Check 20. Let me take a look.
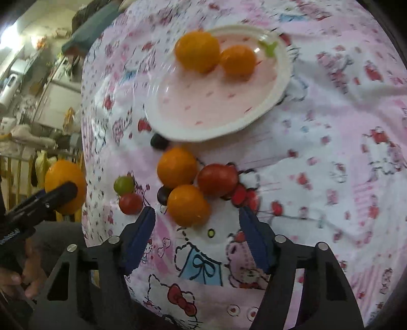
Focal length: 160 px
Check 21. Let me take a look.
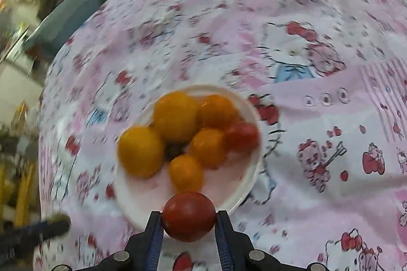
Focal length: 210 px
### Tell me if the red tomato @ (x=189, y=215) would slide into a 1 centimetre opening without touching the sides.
no

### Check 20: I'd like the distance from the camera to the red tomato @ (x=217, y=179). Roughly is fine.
Somewhere near 14 centimetres.

